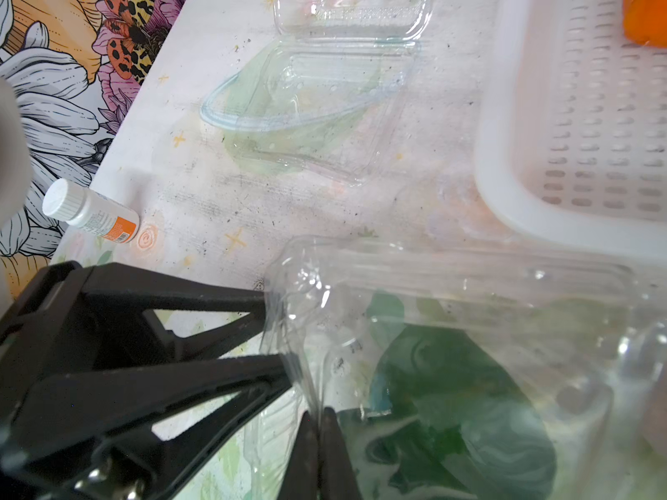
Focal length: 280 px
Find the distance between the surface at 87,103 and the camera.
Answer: 16.9 in
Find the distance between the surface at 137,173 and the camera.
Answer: 14.5 in
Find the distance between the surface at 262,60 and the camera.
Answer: 13.8 in
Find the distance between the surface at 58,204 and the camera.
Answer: 10.4 in
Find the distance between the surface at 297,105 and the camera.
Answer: 12.2 in
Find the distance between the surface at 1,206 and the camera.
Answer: 3.0 in
